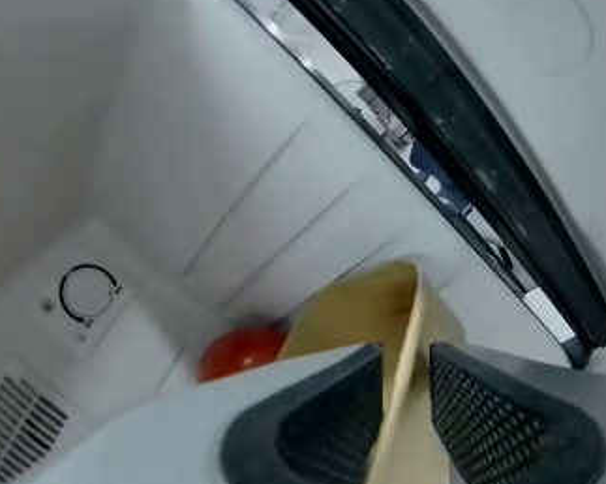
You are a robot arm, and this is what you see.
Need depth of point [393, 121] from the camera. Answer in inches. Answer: It's 5.0 in away.
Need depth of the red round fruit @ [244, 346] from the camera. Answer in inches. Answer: It's 8.2 in away.
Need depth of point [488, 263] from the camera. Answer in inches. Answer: It's 6.2 in away.
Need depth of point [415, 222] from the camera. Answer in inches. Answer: It's 6.1 in away.
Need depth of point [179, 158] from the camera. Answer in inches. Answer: It's 7.0 in away.
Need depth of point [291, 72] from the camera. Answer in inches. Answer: It's 5.0 in away.
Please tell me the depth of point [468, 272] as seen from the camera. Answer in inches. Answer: Around 6.6 in.
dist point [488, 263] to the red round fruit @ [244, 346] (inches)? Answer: Around 7.0 in.
